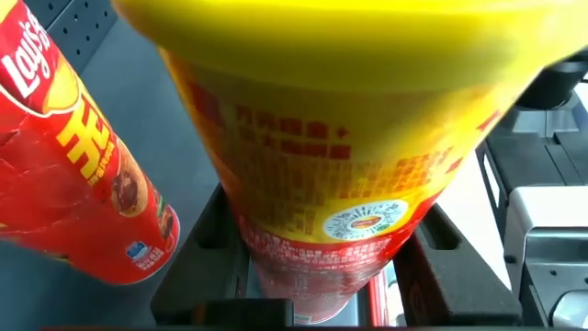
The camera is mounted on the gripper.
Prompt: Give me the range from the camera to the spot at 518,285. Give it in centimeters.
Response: 34.0 centimetres

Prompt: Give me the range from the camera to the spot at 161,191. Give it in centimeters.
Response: 24.7 centimetres

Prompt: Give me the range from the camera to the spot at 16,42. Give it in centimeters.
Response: 9.2 centimetres

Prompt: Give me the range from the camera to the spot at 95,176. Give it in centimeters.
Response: 13.0 centimetres

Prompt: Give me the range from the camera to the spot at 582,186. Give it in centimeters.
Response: 34.2 centimetres

